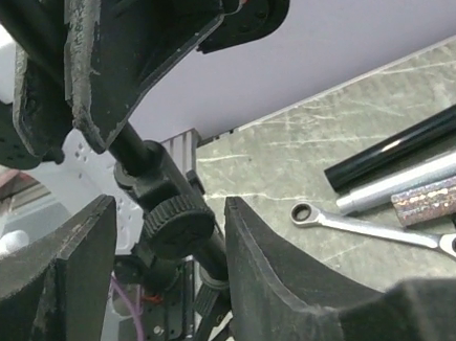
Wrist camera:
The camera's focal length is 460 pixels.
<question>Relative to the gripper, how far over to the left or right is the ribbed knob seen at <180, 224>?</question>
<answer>0.004 m right</answer>
